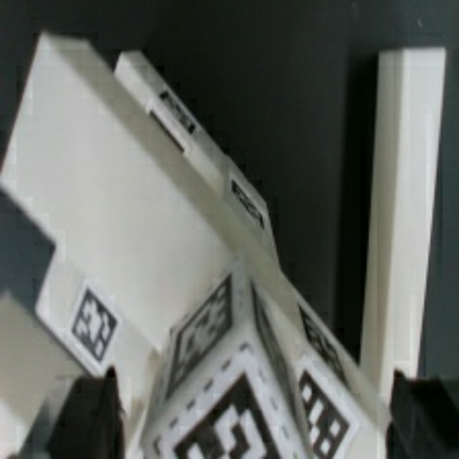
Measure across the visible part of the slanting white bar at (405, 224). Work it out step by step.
Real size ≈ 3.0 cm
Endpoints: (371, 222), (428, 226)
Size in the image = √((428 - 371)² + (226 - 222)²) = 57 px
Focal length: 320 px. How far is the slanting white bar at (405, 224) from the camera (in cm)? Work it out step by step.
Depth = focal length · real size / size in the image = 320 · 3.0 / 57 = 16.8 cm
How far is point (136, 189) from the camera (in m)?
0.099
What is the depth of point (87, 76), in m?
0.096
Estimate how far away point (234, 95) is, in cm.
19.2
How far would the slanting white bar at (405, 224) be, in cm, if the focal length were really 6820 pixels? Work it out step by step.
Depth = focal length · real size / size in the image = 6820 · 3.0 / 57 = 358.9 cm
